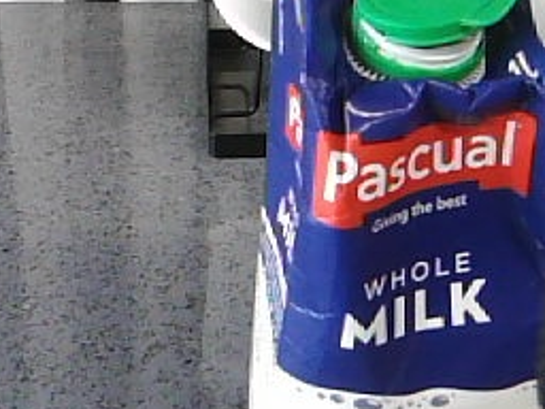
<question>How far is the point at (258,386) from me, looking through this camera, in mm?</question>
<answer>279 millimeters</answer>
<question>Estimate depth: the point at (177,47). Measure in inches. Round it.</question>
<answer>25 inches</answer>
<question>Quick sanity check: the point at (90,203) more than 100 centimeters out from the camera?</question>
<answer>nope</answer>
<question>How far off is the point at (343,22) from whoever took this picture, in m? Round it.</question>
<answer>0.22 meters</answer>
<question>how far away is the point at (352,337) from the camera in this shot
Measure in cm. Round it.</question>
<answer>23 centimeters</answer>
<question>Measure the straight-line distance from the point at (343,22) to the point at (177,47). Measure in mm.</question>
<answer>422 millimeters</answer>
